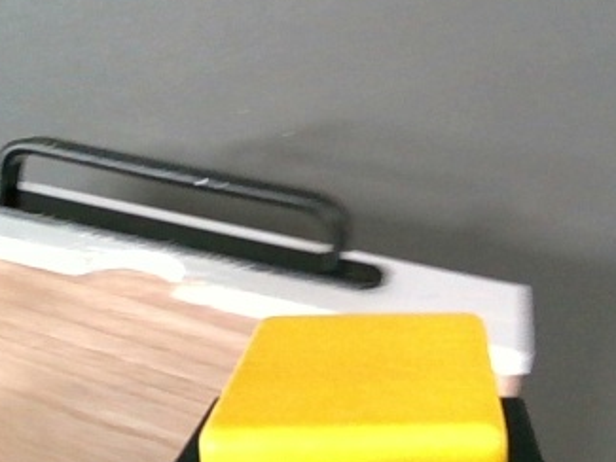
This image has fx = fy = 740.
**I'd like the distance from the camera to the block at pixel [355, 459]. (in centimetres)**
12.3cm

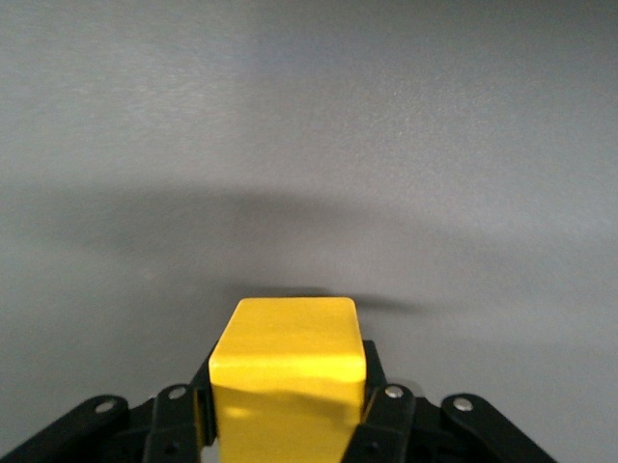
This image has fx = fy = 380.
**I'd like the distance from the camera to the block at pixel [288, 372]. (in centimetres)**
11.8cm

